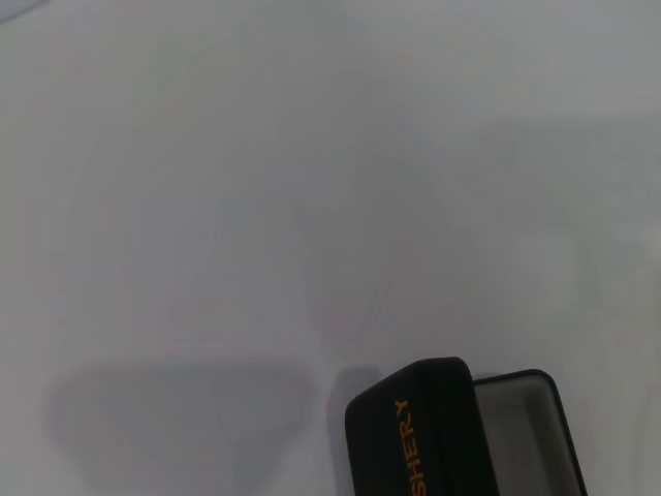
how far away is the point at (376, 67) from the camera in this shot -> approx. 35.2 cm
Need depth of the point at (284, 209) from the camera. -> approx. 32.5 cm
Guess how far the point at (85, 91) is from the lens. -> approx. 35.3 cm
